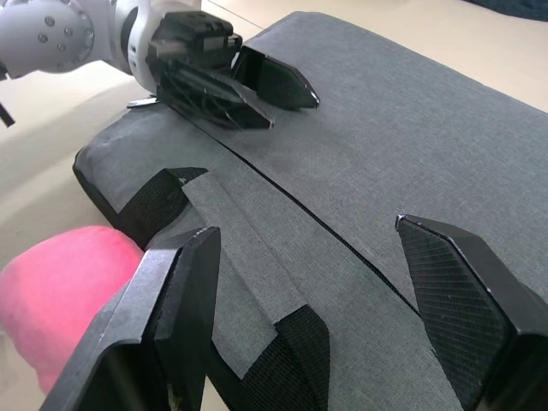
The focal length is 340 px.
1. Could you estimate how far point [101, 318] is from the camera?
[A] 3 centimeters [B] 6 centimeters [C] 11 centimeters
B
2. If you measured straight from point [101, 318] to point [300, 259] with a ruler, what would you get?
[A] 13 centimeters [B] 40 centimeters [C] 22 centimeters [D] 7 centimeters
A
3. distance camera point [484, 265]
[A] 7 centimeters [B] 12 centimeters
A
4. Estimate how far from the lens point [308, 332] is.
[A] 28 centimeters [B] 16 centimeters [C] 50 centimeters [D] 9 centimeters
B
